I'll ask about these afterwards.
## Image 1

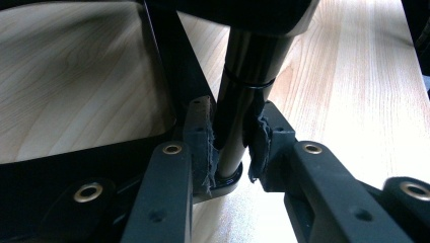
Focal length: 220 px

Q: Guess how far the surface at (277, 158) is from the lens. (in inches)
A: 3.2 inches
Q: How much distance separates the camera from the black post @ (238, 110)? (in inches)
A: 3.2 inches
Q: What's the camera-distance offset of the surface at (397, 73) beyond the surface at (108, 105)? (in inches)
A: 2.6 inches
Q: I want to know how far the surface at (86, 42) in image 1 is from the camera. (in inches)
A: 7.3 inches
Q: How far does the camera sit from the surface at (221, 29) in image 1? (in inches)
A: 8.6 inches
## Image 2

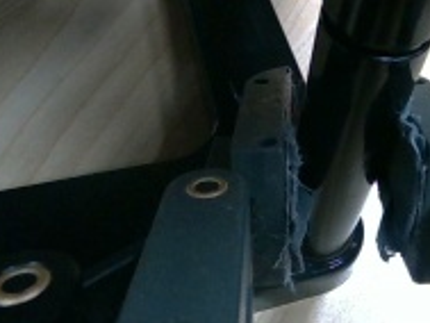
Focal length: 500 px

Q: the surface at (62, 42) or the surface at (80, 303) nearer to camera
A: the surface at (80, 303)
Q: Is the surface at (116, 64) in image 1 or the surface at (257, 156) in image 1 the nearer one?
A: the surface at (257, 156) in image 1
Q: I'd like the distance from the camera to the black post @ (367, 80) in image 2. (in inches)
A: 2.9 inches
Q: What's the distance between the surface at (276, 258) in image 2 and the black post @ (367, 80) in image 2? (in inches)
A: 1.4 inches
